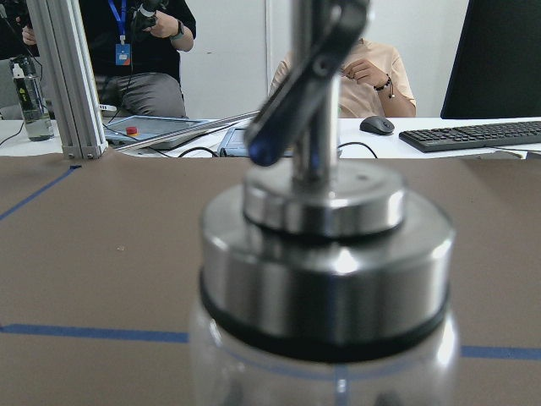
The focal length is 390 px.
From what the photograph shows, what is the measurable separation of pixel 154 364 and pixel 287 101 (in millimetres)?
205

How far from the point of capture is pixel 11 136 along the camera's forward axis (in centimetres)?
120.6

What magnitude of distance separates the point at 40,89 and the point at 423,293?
1.223m

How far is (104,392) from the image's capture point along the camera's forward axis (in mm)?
248

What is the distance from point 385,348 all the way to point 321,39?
0.506ft

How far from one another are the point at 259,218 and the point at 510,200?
420mm

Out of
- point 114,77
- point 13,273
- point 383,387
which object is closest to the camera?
point 383,387

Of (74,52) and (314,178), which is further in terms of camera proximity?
(74,52)

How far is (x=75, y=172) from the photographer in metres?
0.604

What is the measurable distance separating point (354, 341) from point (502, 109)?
0.681m

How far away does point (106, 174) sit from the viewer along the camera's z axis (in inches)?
23.42

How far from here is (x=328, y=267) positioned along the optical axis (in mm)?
174

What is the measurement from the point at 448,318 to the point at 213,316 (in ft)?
0.586

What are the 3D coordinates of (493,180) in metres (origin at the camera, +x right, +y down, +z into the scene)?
(0.307, -0.029, 0.540)

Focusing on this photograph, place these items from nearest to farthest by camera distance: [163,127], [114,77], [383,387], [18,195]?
[383,387]
[18,195]
[163,127]
[114,77]

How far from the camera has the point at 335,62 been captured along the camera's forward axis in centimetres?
15.9

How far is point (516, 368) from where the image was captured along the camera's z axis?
257 mm

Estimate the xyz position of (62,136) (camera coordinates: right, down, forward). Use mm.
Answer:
(-337, -105, 630)

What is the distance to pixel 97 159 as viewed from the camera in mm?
640

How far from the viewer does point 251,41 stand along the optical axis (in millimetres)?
2342

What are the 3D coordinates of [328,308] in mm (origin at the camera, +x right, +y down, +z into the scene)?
(26, 49, 179)

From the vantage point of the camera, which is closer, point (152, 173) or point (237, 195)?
point (237, 195)
